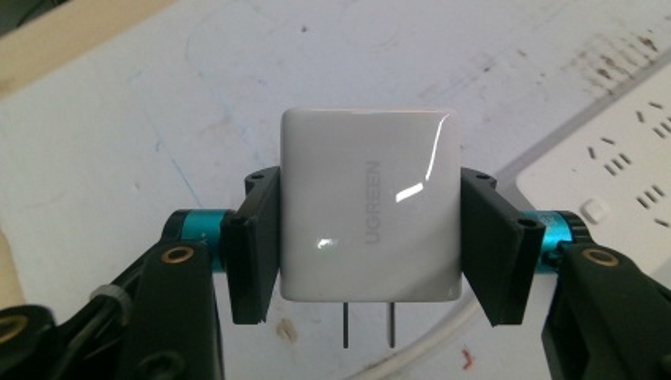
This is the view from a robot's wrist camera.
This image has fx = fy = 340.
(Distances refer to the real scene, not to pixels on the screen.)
point-to-point distance the spot at pixel (546,65)–the spot at pixel (375,350): 9.6 inches.
distance from camera to the spot at pixel (491,67): 10.4 inches.
camera proximity the spot at pixel (287,353) vs the spot at pixel (11,140): The spot at pixel (287,353).
nearer to lens (the spot at pixel (375,350) / the spot at pixel (369,30)): The spot at pixel (375,350).
lens-to-spot at pixel (546,65) distance: 10.3 inches.
depth reading for the spot at pixel (103,146): 10.4 inches.
